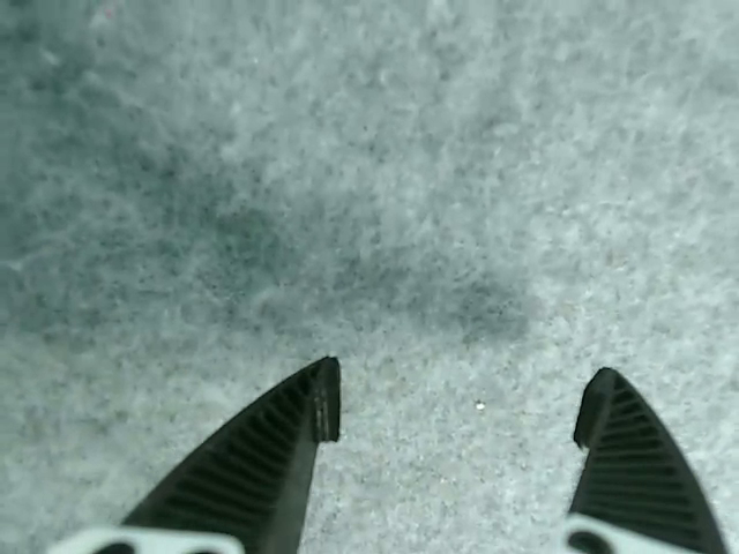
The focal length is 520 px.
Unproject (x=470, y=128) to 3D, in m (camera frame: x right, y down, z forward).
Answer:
(0.020, -0.034, 0.120)

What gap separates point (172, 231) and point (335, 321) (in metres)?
0.04

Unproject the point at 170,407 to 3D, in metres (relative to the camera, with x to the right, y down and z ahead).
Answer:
(-0.056, 0.034, 0.136)

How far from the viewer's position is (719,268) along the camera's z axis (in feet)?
0.43

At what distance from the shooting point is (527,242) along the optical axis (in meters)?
0.13

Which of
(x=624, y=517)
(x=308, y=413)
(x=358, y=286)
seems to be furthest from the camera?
(x=358, y=286)

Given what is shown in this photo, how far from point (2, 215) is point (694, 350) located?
0.17 metres

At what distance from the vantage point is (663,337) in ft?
0.45

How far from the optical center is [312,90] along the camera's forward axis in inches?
4.57

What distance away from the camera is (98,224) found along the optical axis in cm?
12.1

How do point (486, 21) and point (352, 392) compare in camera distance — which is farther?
point (352, 392)

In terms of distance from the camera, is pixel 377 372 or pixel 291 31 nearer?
pixel 291 31

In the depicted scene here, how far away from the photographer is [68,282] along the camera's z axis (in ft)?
0.41

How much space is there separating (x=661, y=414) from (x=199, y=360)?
12.5 centimetres

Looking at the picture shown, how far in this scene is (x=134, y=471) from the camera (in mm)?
142

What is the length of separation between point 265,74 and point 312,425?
0.08m

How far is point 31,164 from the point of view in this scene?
11.6 cm

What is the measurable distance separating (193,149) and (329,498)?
0.326 feet

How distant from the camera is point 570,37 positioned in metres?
0.12

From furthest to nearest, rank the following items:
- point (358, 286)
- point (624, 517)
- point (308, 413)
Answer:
point (358, 286) → point (308, 413) → point (624, 517)

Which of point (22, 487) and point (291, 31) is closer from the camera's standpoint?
point (291, 31)

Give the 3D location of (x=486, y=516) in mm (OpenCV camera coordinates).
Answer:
(30, 69, 151)
